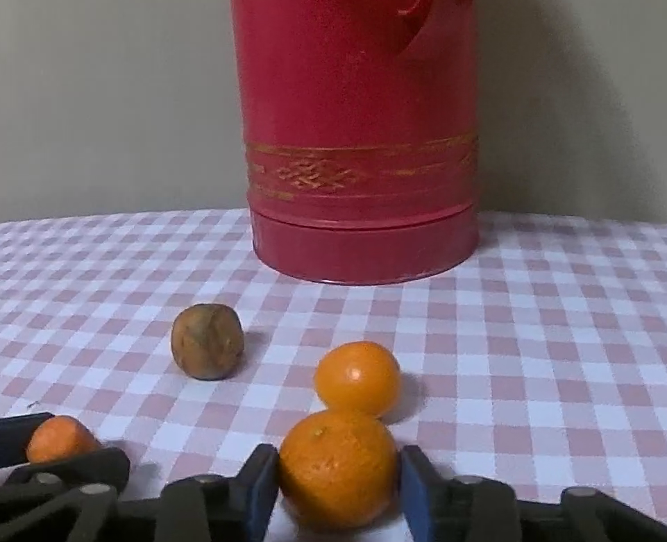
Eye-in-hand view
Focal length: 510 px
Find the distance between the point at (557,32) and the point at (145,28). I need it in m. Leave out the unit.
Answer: 0.34
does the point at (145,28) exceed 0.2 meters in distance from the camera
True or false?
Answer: True.
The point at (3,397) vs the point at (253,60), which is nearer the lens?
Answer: point at (3,397)
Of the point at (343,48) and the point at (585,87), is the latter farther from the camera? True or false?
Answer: True.
